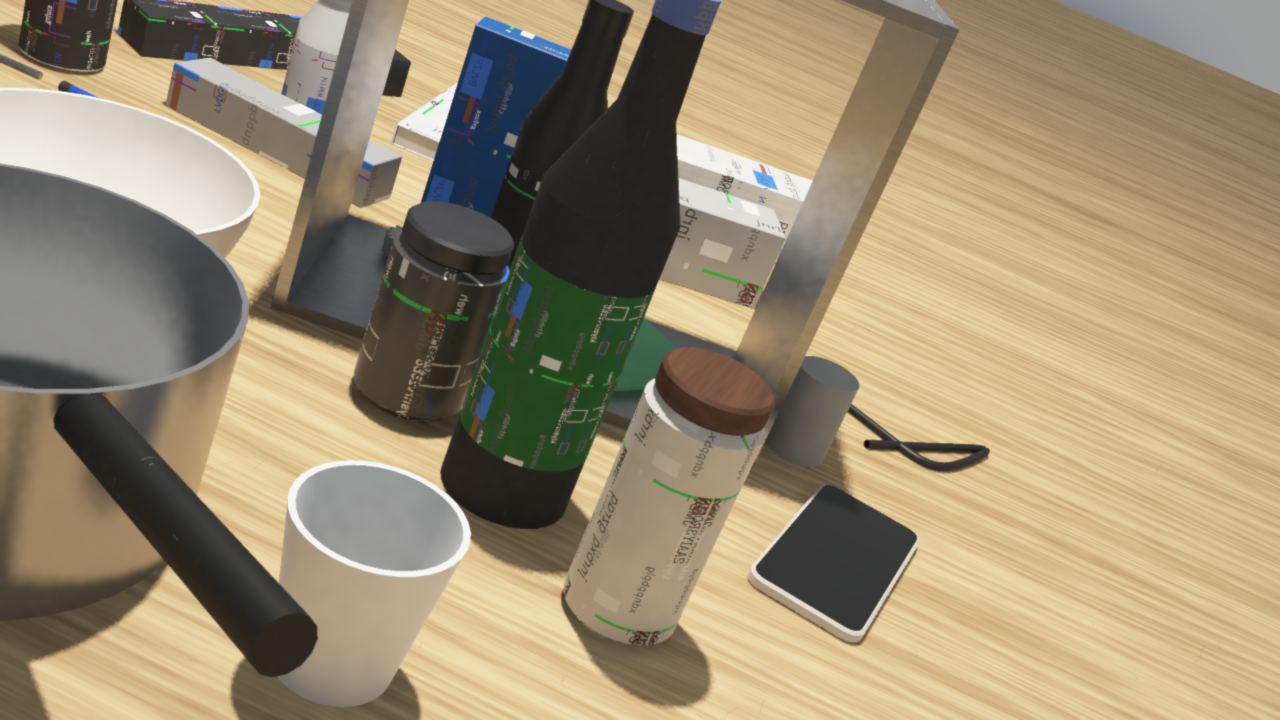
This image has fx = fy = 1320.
Input: Relative to the camera, is the spot at pixel (x=109, y=229) farther off than the cup at (x=354, y=594)? Yes or no?
Output: yes
Input: Need to know the nearer one: the cylinder at (x=812, y=412) or the spot at pixel (x=407, y=310).
Output: the spot at pixel (x=407, y=310)
Input: Camera-to-phone at (x=835, y=562) range?
Output: about 80.7 cm
Input: Compute the norm of the vector from the cup at (x=354, y=594) to the phone at (x=835, y=562).
Output: about 36.4 cm
